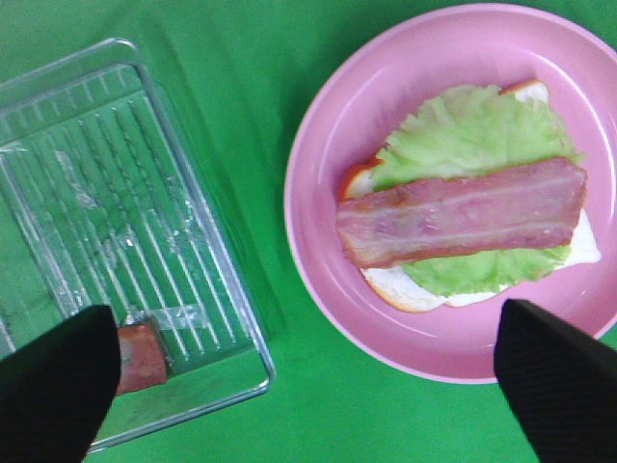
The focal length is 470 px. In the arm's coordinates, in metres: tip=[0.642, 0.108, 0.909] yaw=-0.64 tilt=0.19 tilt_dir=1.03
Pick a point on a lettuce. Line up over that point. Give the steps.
Lettuce: at (472, 130)
Going straight down, the gripper lands at: (306, 217)
Offset right in the image ≈ 0.089 m
Offset up in the image ≈ 0.051 m
Image right, in the arm's axes = (cos(yaw), sin(yaw)) = (cos(-0.64), sin(-0.64)) = (0.802, -0.597)
Image up, in the arm's axes = (-sin(yaw), cos(yaw)) = (0.597, 0.802)
Move = offset right × image right + offset up × image up = 0.089 × (0.802, -0.597) + 0.051 × (0.597, 0.802) = (0.102, -0.012) m
Goal = tip + move = (0.642, 0.108) + (0.102, -0.012) = (0.744, 0.096) m
Length of the move = √(0.102² + (-0.012)²) = 0.103 m
Lined up before moving (within 0.02 m)? 0.103 ≥ 0.02, so no
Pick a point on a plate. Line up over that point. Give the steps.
Plate: at (485, 43)
Going straight down, the gripper lands at: (306, 217)
Offset right in the image ≈ 0.095 m
Offset up in the image ≈ 0.098 m
Image right, in the arm's axes = (cos(yaw), sin(yaw)) = (cos(-0.64), sin(-0.64)) = (0.802, -0.597)
Image up, in the arm's axes = (-sin(yaw), cos(yaw)) = (0.597, 0.802)
Move = offset right × image right + offset up × image up = 0.095 × (0.802, -0.597) + 0.098 × (0.597, 0.802) = (0.135, 0.022) m
Goal = tip + move = (0.642, 0.108) + (0.135, 0.022) = (0.777, 0.130) m
Length of the move = √(0.135² + 0.022²) = 0.137 m
Lined up before moving (within 0.02 m)? 0.137 ≥ 0.02, so no
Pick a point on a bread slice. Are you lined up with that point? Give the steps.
Bread slice: at (390, 284)
Going straight down, the gripper lands at: (306, 217)
Offset right in the image ≈ 0.049 m
Offset up in the image ≈ -0.037 m
Image right, in the arm's axes = (cos(yaw), sin(yaw)) = (cos(-0.64), sin(-0.64)) = (0.802, -0.597)
Image up, in the arm's axes = (-sin(yaw), cos(yaw)) = (0.597, 0.802)
Move = offset right × image right + offset up × image up = 0.049 × (0.802, -0.597) + (-0.037) × (0.597, 0.802) = (0.017, -0.059) m
Goal = tip + move = (0.642, 0.108) + (0.017, -0.059) = (0.659, 0.049) m
Length of the move = √(0.017² + (-0.059)²) = 0.061 m
Lined up (within 0.02 m)? 0.061 ≥ 0.02, so no
